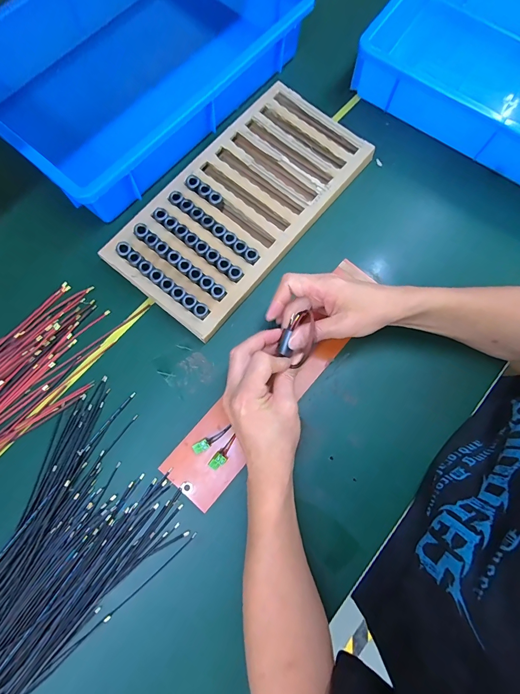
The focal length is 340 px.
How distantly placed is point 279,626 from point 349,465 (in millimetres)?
174

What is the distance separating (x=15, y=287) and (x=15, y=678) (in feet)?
1.38

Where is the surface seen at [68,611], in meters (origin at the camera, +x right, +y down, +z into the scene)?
(-0.196, 0.271, 0.349)

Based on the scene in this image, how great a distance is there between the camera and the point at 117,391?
16.21 inches

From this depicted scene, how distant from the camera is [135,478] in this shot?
38.9cm

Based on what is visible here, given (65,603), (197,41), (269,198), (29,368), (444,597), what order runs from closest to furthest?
(444,597), (65,603), (29,368), (269,198), (197,41)

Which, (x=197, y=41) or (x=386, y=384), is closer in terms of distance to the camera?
(x=386, y=384)

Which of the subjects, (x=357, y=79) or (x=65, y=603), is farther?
(x=357, y=79)

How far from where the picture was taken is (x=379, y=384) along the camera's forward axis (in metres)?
0.43

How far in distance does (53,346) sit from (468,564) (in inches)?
18.50

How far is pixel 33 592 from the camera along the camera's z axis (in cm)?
35.6

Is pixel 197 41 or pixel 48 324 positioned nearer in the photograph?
pixel 48 324

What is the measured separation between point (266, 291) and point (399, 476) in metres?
0.28

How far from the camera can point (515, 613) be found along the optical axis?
20.9cm

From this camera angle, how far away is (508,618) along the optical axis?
8.28 inches

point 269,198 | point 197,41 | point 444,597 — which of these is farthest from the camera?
point 197,41

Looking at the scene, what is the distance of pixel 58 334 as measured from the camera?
0.42 m

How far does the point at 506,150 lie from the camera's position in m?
0.46

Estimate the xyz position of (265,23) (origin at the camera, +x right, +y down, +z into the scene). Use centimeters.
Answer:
(0.8, -48.7, 51.3)

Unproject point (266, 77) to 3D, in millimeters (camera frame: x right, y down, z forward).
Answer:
(10, -395, 500)

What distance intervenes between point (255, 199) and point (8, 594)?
53.1 cm

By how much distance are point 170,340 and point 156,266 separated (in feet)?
0.31

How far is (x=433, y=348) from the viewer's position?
424 millimetres
